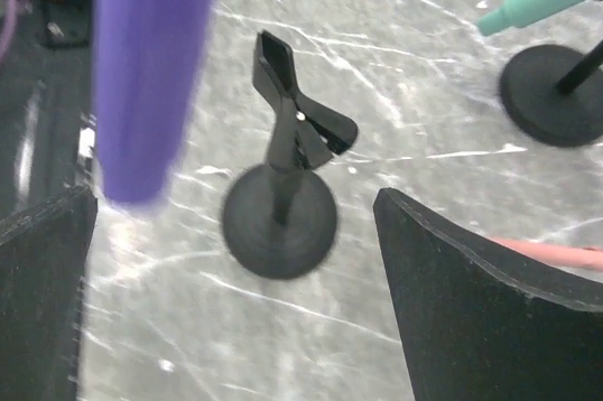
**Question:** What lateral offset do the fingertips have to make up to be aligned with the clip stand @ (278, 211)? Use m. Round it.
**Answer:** right: 0.03 meters

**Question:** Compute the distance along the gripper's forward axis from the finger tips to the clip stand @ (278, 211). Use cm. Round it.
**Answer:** approx. 14 centimeters

